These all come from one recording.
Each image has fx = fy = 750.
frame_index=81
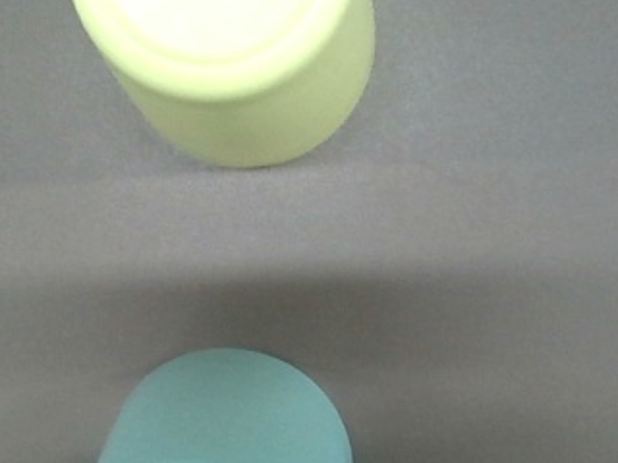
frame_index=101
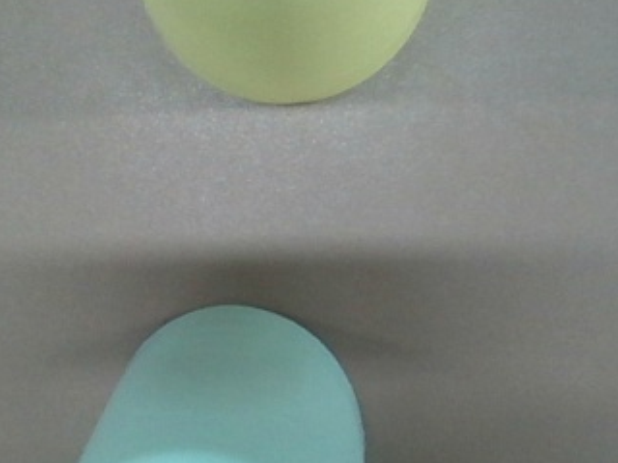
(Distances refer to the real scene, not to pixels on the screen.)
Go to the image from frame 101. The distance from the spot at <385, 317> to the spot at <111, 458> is 9.0 cm.
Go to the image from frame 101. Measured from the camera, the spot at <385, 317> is 19.9 cm away.
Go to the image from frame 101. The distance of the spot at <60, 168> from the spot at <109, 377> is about 5.8 cm.
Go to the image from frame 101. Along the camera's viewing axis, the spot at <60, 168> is 19.6 cm out.
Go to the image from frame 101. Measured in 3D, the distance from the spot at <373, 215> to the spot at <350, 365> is 4.1 cm.
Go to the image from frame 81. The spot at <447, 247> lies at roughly 22.7 cm from the camera.
